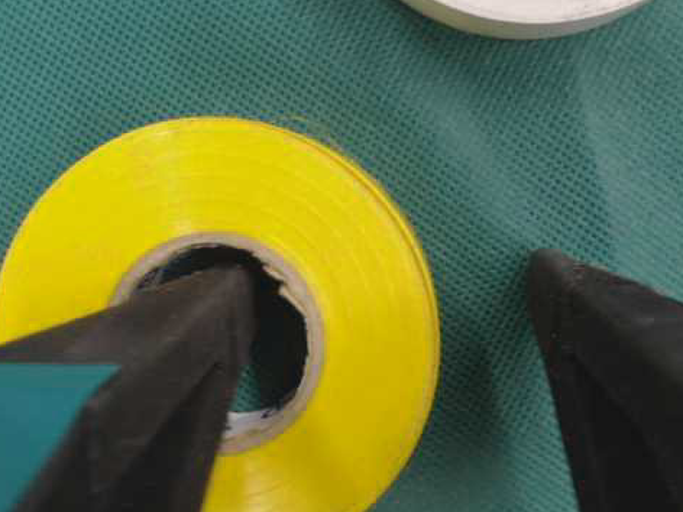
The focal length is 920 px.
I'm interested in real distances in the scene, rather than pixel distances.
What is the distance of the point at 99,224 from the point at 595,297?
0.077m

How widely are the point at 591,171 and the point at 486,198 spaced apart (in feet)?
0.063

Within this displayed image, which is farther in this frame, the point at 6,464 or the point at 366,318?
the point at 366,318

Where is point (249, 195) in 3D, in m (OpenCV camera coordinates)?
(-0.015, -0.010, 0.147)

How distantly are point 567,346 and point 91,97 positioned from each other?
0.314 feet

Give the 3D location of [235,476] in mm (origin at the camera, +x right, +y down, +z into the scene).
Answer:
(-17, 36, 150)

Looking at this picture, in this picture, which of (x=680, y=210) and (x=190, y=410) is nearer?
(x=190, y=410)

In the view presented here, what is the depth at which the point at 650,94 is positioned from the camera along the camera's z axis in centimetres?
16.1

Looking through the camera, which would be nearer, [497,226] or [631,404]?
[631,404]

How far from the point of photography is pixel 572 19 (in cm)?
14.3

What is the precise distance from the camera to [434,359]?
148 millimetres

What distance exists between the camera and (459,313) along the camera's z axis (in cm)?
16.6

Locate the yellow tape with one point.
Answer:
(371, 321)

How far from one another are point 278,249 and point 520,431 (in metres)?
0.057

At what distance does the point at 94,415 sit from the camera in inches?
3.68

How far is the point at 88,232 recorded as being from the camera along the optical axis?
0.148 metres

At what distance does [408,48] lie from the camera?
16.3cm

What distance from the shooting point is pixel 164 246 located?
147mm
